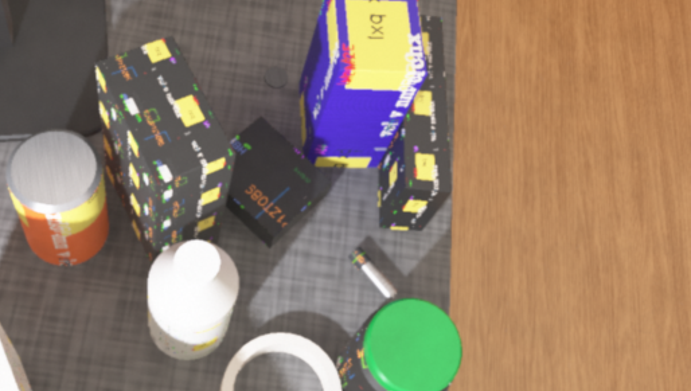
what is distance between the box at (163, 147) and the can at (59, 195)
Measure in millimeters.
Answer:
91
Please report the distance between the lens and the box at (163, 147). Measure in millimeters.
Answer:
572
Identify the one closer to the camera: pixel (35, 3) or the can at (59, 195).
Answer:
can at (59, 195)
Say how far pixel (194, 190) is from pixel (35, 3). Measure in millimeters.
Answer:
310
